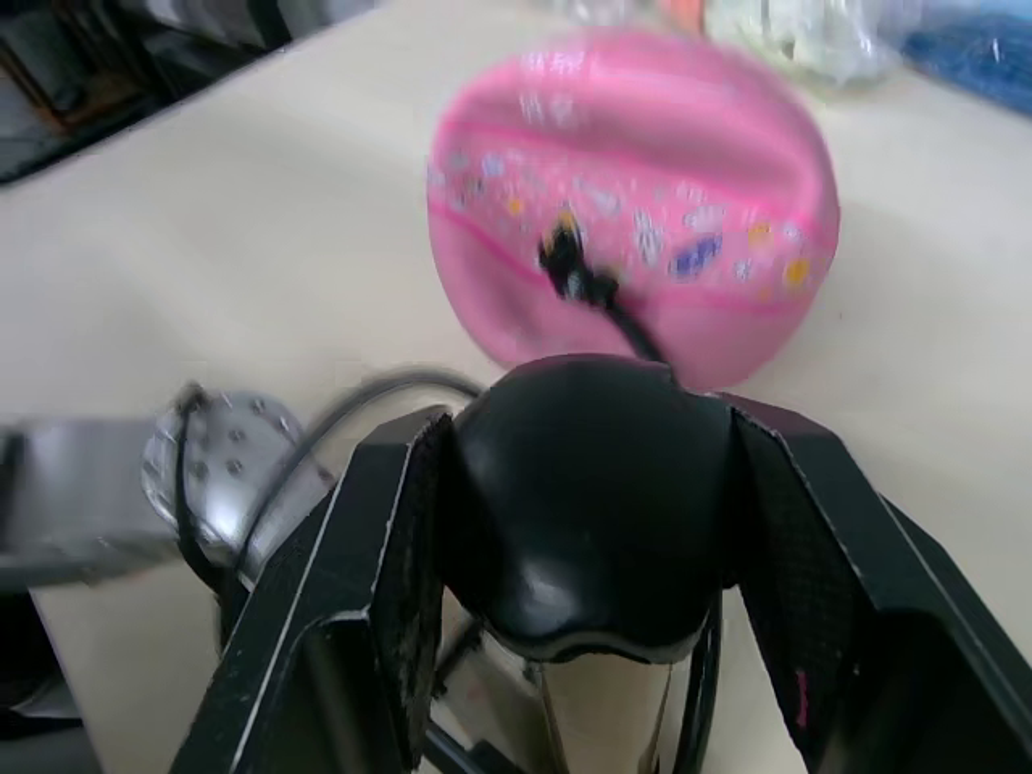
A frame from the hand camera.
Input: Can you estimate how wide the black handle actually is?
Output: 1.4 inches
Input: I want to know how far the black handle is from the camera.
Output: 2.9 inches
